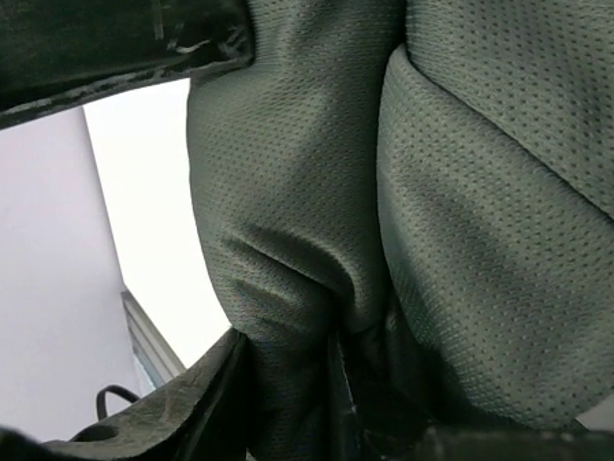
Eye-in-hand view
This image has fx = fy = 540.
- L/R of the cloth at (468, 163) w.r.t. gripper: right
